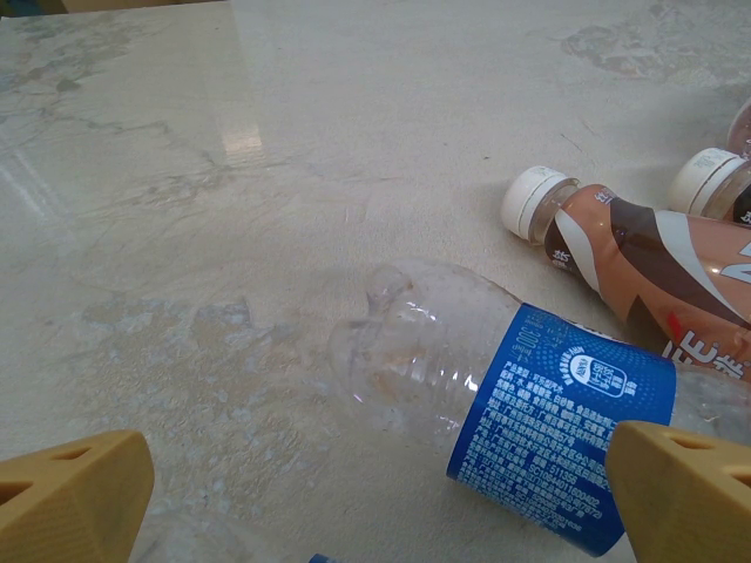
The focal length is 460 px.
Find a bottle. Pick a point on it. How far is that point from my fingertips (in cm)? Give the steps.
Where the fingertips would meet: at (374, 445), depth ≈ 9.4 cm
Bottle: at (514, 392), depth ≈ 11.2 cm
Forward = object depth − fingertip depth = 11.2 − 9.4 = 1.8 cm
Right of the fingertips ≈ 3.5 cm
Down from the fingertips ≈ -0.6 cm
Total distance = √(forward² + right² + down²) = √(1.8² + 3.5² + (-0.6)²) = 4.0 cm
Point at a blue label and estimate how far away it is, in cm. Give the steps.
Pixel: (559, 386)
Edge pixels: (527, 517), (602, 336)
Apparent size = √((602 − 527)² + (517 − 336)²) = 196 px
Actual size ≈ 5.1 cm
Depth = focal length × actual size / apparent size = 460 × 5.1 / 196 = 12.0 cm
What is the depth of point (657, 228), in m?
0.158
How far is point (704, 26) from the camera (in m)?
0.350
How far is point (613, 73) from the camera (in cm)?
31.1
